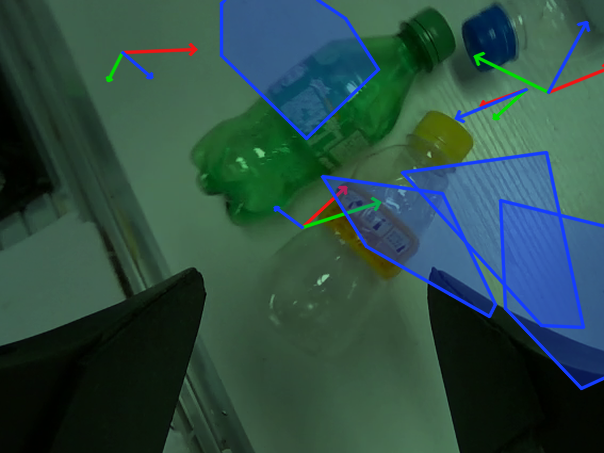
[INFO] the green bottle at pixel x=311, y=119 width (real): 0.058 m
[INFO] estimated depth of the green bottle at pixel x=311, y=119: 0.213 m
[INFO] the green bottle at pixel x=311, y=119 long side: 0.160 m
